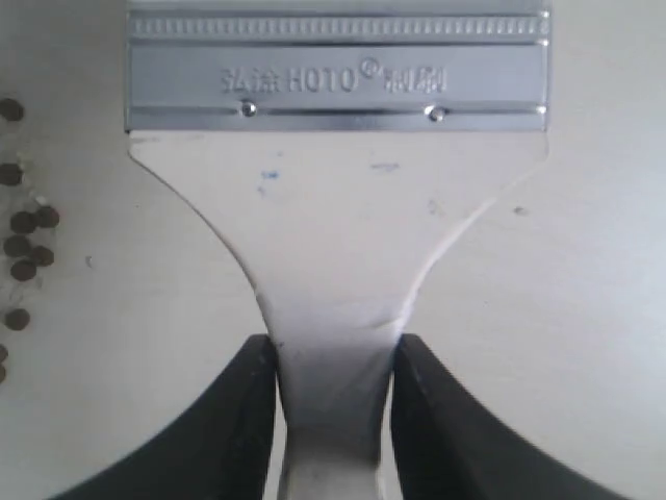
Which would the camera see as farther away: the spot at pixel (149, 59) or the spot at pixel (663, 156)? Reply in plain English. The spot at pixel (663, 156) is further away.
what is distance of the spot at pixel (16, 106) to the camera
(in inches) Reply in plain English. Maybe 7 inches.
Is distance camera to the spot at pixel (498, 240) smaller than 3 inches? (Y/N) N
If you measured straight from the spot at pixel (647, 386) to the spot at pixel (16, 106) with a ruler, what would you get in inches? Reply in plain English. They're about 10 inches apart.
